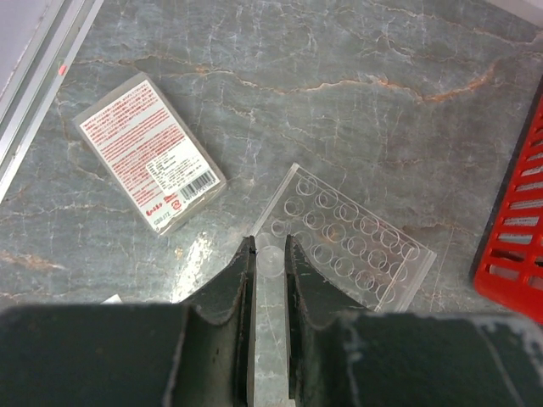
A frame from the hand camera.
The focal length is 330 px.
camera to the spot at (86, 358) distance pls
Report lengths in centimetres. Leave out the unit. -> 3.1
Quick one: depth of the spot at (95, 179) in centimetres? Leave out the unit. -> 27.5
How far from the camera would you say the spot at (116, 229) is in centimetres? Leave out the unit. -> 27.4
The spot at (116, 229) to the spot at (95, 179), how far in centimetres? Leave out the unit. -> 4.6
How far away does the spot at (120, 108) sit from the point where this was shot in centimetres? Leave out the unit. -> 25.2
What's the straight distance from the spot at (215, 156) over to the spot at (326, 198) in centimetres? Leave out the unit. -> 10.1
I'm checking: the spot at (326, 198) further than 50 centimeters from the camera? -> no
